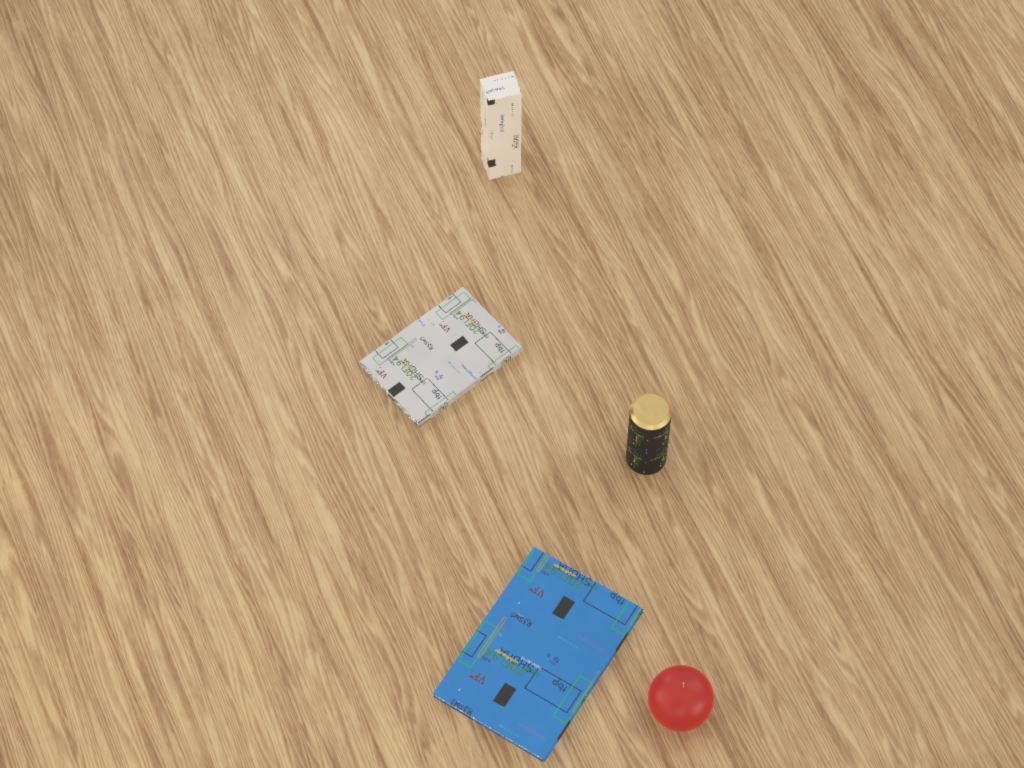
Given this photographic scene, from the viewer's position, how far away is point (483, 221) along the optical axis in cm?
348.9

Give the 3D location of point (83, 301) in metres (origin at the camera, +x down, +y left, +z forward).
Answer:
(-0.111, 0.578, 3.426)

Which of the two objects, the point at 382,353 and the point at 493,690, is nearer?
the point at 493,690

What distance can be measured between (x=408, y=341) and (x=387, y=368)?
49 mm

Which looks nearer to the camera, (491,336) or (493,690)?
(493,690)

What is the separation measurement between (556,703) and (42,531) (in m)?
0.70

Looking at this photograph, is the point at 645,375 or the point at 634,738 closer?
the point at 634,738

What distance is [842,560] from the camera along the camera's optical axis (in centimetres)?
324.1

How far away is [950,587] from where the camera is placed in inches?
126.90

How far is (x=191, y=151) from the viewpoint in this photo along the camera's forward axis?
354.5 centimetres

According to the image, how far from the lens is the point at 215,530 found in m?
3.26

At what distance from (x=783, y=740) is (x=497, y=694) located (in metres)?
0.36

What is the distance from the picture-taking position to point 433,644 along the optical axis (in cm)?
318.4

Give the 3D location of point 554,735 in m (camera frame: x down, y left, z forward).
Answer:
(0.431, -0.052, 3.113)

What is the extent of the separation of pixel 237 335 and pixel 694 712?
81.7cm

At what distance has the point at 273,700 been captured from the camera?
3147 mm

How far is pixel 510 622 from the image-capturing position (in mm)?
3186
